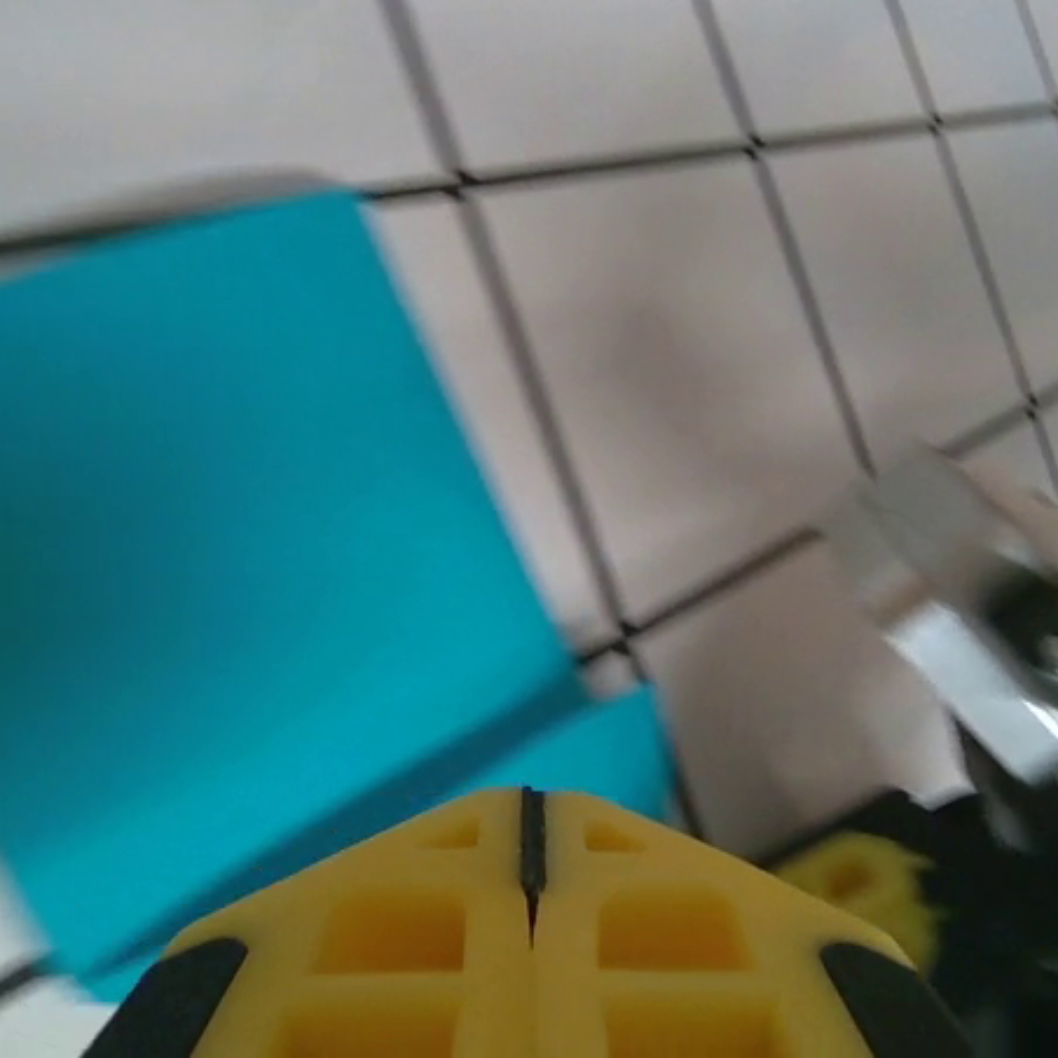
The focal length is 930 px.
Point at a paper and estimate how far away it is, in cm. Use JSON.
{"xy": [174, 567], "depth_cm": 14.5}
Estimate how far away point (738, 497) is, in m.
0.222
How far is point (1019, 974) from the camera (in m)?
0.135
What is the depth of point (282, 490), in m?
0.157
